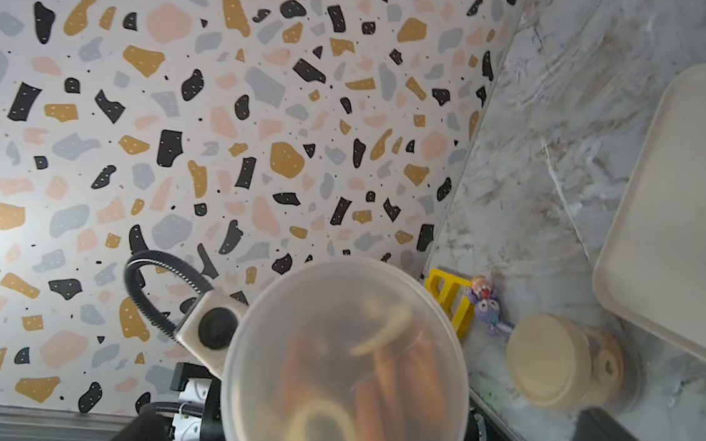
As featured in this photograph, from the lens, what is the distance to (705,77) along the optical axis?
425mm

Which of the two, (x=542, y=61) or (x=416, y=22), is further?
(x=416, y=22)

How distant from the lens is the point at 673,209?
0.425 metres

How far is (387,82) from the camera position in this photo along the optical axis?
29.96 inches

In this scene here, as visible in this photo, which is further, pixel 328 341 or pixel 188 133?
pixel 188 133

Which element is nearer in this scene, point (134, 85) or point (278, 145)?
point (134, 85)

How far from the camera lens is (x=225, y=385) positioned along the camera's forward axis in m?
0.147

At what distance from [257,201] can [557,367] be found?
0.525m

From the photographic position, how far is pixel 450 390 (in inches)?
5.81

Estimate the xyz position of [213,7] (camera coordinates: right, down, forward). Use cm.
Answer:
(-21.5, -31.1, 64.5)

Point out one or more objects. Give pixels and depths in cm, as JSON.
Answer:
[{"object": "cloudy lid", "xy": [344, 398], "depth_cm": 14.6}]

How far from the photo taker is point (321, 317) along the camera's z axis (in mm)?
155

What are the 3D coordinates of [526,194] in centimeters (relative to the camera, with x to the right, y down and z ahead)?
(26.1, -3.8, 61.6)

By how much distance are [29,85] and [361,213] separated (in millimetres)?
540

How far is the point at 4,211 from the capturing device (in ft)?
2.046

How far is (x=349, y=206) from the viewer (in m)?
0.795

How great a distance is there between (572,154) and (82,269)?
74.4 centimetres

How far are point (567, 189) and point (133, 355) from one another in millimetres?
717
